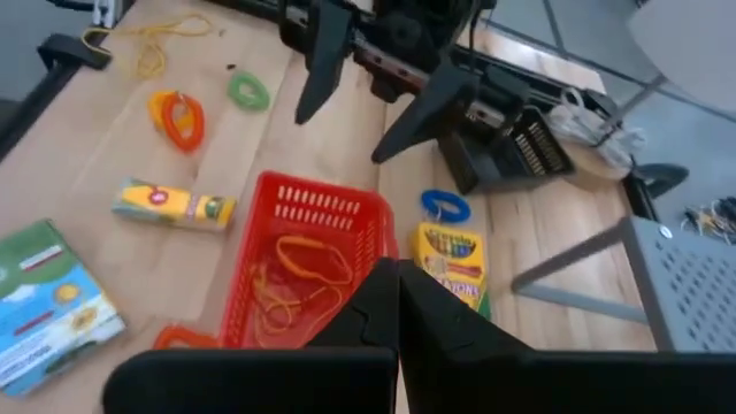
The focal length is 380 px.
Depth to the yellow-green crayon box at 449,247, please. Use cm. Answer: The depth is 37.9 centimetres.
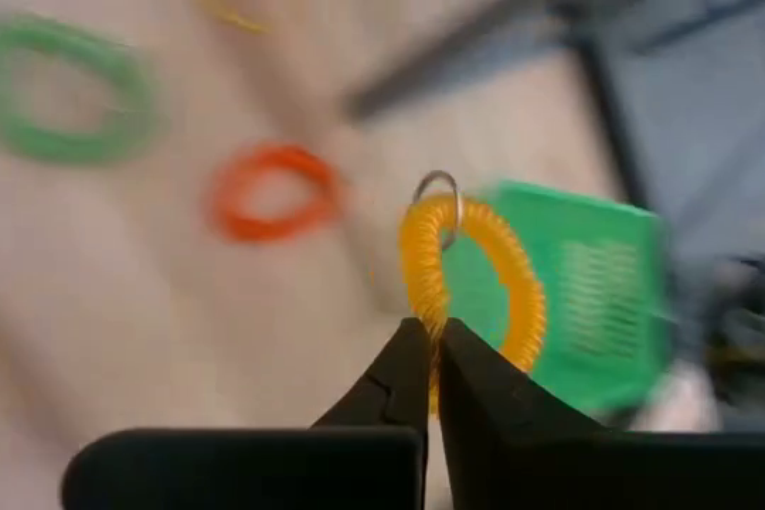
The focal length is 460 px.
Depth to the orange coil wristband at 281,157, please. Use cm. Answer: The depth is 20.8 centimetres.
